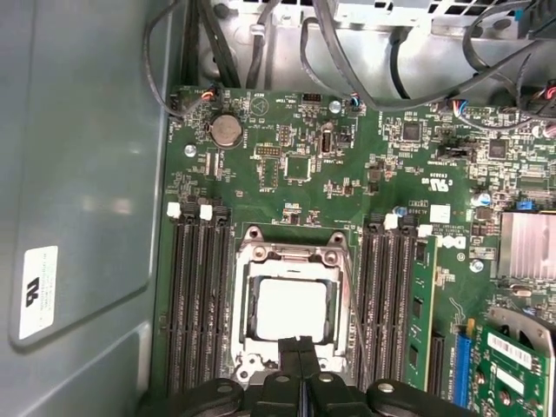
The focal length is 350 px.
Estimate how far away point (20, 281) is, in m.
0.111
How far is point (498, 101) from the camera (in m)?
0.241
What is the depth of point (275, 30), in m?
0.246
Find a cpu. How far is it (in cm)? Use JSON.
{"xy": [291, 306], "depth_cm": 22.0}
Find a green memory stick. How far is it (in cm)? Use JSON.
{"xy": [423, 287], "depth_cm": 20.5}
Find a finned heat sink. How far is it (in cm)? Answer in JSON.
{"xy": [526, 244], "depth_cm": 21.5}
